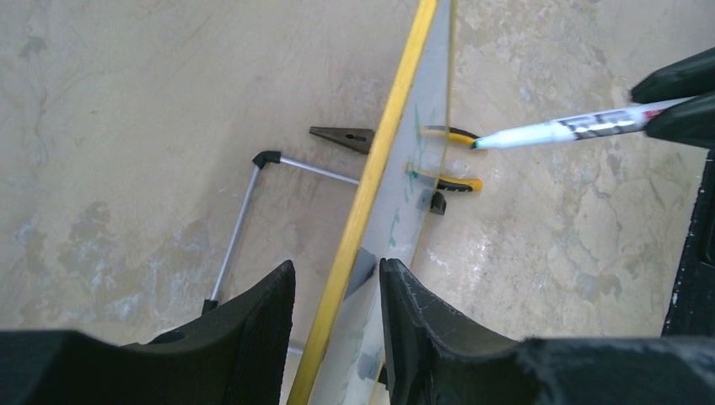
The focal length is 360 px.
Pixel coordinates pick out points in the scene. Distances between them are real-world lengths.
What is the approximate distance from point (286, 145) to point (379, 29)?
14.7 cm

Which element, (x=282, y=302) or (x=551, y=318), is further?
(x=551, y=318)

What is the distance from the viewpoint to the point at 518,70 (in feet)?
1.181

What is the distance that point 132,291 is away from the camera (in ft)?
0.969

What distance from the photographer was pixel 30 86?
30.7 centimetres

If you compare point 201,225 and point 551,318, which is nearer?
point 201,225

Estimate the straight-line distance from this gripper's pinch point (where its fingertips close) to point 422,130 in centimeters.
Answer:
6.7

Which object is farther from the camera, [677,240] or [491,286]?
[677,240]

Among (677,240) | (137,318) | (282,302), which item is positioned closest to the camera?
(282,302)

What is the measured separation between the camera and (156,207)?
306mm

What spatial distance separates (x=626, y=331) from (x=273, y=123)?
0.382m

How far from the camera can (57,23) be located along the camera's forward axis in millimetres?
316

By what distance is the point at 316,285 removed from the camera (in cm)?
31.2

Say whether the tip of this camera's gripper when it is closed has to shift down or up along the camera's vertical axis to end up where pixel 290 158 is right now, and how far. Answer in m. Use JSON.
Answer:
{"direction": "up", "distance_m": 0.067}

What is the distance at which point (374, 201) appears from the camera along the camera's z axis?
4.33 inches

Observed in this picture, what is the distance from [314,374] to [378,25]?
0.334m

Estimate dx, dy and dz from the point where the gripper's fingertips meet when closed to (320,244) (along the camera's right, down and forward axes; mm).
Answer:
(-29, 9, 169)

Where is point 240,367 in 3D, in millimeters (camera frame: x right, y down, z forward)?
(-27, 35, 79)

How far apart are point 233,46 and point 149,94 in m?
0.085

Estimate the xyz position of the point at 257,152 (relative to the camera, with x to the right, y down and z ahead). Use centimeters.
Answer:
(-9.4, -4.7, 32.1)

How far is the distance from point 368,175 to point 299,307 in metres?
0.229

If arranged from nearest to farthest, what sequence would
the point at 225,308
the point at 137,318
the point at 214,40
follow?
the point at 225,308 < the point at 137,318 < the point at 214,40

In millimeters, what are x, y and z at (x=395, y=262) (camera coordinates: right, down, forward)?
(13, 22, 142)

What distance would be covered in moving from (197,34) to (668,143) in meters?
0.477

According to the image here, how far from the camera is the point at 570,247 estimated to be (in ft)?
1.125

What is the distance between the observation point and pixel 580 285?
1.114 feet

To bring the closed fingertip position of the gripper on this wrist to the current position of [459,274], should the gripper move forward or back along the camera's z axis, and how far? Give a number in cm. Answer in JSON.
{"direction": "forward", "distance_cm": 17.9}
